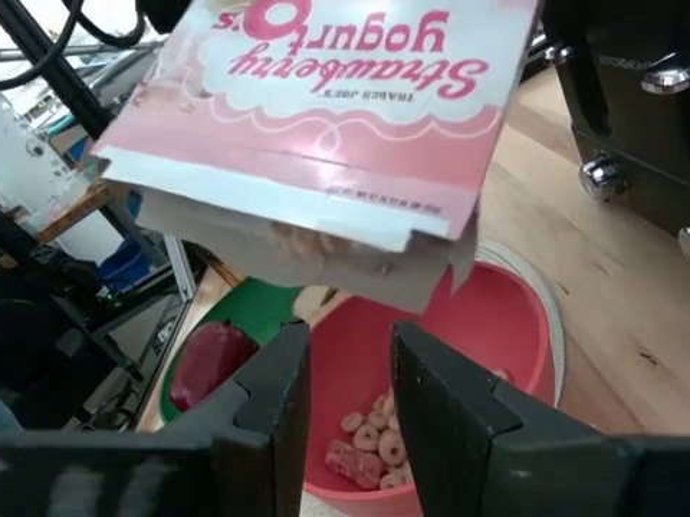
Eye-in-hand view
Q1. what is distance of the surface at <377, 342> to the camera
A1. Approx. 30.3 centimeters.

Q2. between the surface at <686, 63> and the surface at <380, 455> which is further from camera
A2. The surface at <380, 455>.

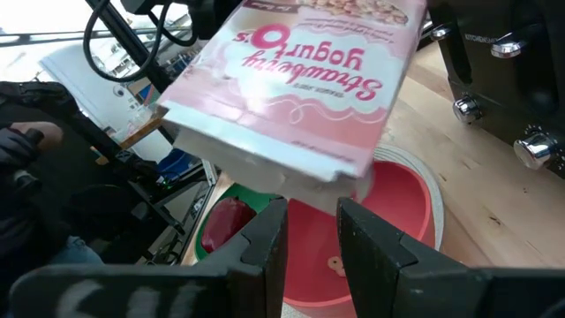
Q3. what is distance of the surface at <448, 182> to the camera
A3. Approx. 30.3 centimeters.

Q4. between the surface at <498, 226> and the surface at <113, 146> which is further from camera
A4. The surface at <113, 146>.

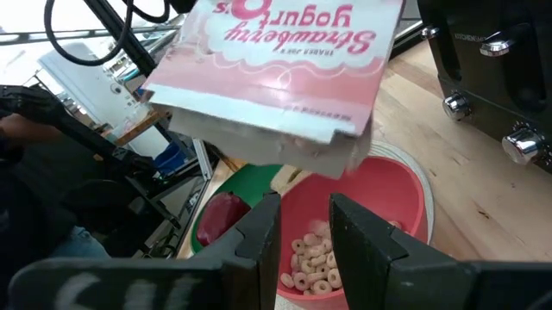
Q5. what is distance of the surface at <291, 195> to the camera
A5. Approx. 29.0 centimeters.

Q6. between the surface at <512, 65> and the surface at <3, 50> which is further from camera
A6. The surface at <3, 50>.

